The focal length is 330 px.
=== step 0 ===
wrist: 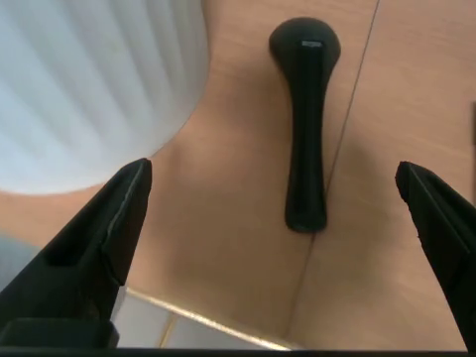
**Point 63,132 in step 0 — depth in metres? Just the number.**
0.134

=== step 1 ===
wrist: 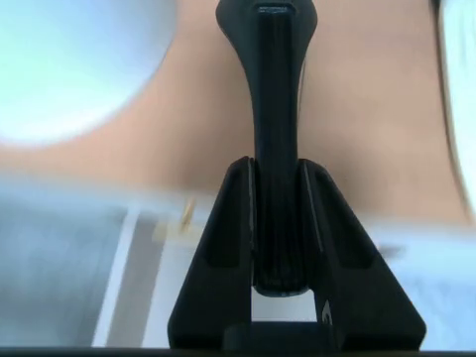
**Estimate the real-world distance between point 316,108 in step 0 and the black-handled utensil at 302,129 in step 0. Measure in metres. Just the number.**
0.017

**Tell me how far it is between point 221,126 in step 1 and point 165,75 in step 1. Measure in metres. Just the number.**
0.058

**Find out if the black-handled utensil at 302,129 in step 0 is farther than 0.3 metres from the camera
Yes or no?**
no

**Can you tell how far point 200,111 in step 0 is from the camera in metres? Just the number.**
0.210

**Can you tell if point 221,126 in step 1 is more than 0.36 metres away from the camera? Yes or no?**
no

